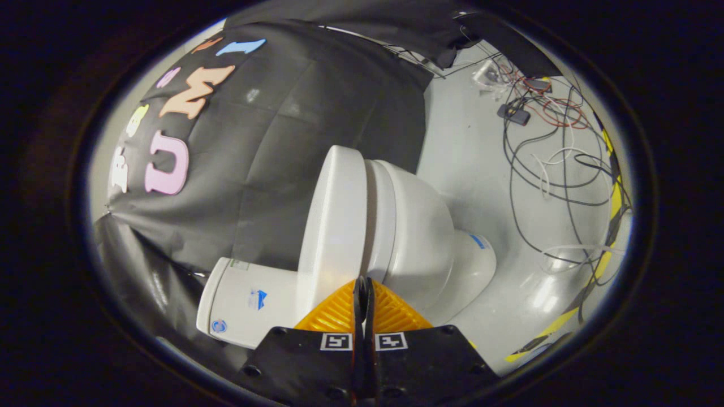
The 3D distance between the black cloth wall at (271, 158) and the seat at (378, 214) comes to 59.9 cm.
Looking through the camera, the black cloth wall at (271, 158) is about 58.6 cm away.
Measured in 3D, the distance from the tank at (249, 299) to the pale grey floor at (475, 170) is 79.6 cm.
